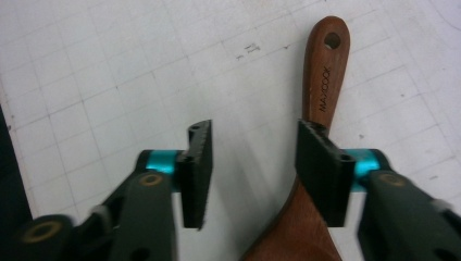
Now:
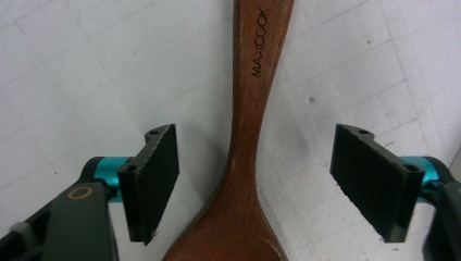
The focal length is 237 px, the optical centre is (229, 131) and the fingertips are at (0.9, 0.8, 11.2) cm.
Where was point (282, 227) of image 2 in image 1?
[342, 253]
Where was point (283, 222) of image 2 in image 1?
[342, 247]
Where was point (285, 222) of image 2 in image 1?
[344, 248]
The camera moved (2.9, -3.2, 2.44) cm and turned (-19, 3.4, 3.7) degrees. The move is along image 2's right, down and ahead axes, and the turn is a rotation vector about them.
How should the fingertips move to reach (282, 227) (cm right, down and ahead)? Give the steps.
Same point in image 1: (342, 253)
Lens distortion: small
Corrected for the turn = (342, 253) rotated by (19, -3.4, -3.7) degrees = (320, 158)
Shift in y = 158 - 227 = -69 px
Pixels from centre = 158 - 131 = 27 px
Depth = (focal length * move down - pixels from centre * move ahead) / shift = (237 * (-3.2) - 27 * 2.44) / (-69) = (-758.4 - 65.88) / (-69) = -824.28 / (-69) = 11.9 cm
Right of the camera = (x - centre x) * depth / focal length = (282 - 229) * 11.9 / 237 = 2.7 cm
Down from the camera = (y - centre y) * depth / focal length = (227 - 131) * 11.9 / 237 = 4.8 cm
From the fingertips = (right, down, depth) - fingertips = (2.7, 4.8, 11.9) - (0.9, 0.8, 11.2) = (1.8, 4.0, 0.7) cm
Between the fingers? no
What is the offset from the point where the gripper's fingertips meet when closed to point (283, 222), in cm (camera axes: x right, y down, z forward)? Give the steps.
Same point in image 1: (342, 247)
Lens distortion: small
Corrected for the turn = (342, 247) rotated by (19, -3.4, -3.7) degrees = (320, 153)
Shift in y = 153 - 222 = -69 px
Pixels from centre = 153 - 131 = 22 px
Depth = (focal length * move down - pixels from centre * move ahead) / shift = (237 * (-3.2) - 22 * 2.44) / (-69) = (-758.4 - 53.68) / (-69) = -812.08 / (-69) = 11.8 cm
Right of the camera = (x - centre x) * depth / focal length = (283 - 229) * 11.8 / 237 = 2.7 cm
Down from the camera = (y - centre y) * depth / focal length = (222 - 131) * 11.8 / 237 = 4.5 cm
From the fingertips = (right, down, depth) - fingertips = (2.7, 4.5, 11.8) - (0.9, 0.8, 11.2) = (1.8, 3.7, 0.6) cm
Between the fingers? no
